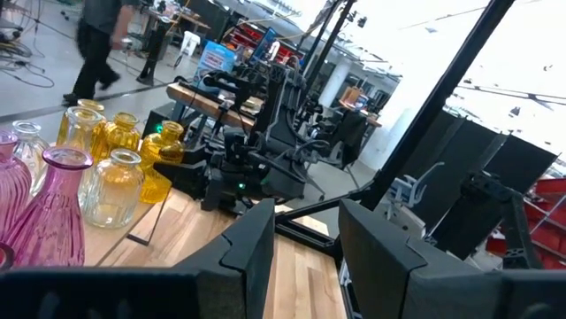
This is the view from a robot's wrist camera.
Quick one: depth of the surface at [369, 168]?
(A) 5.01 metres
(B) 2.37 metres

A

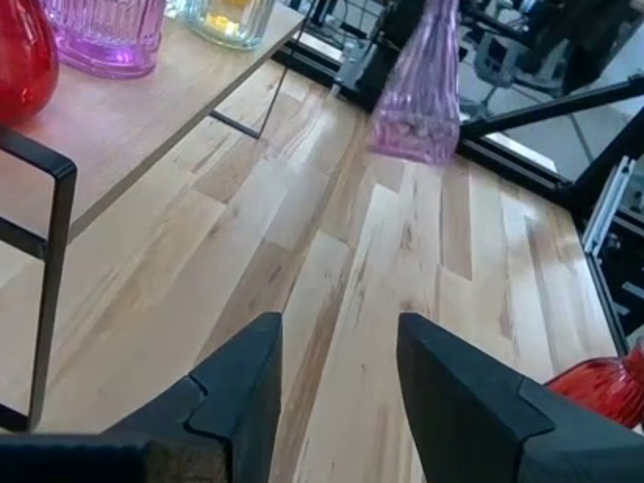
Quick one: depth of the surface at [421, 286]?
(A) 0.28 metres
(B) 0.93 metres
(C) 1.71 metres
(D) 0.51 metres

D

